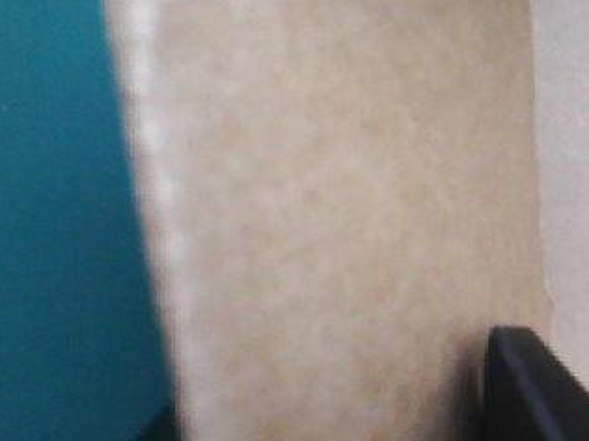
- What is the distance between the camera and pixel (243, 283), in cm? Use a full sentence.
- The estimated depth of pixel (243, 283) from the camera is 7.4 cm.
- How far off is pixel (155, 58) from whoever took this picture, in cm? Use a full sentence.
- Looking through the camera, pixel (155, 58) is about 6.4 cm away.
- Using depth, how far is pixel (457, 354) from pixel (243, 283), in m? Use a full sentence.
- The real-world distance between pixel (457, 354) and pixel (243, 283) is approximately 0.055 m.
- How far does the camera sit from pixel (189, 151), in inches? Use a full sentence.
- The estimated depth of pixel (189, 151) from the camera is 2.7 in.
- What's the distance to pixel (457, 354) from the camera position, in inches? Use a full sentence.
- Pixel (457, 354) is at a depth of 4.8 in.
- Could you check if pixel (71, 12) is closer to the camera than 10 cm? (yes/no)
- No.
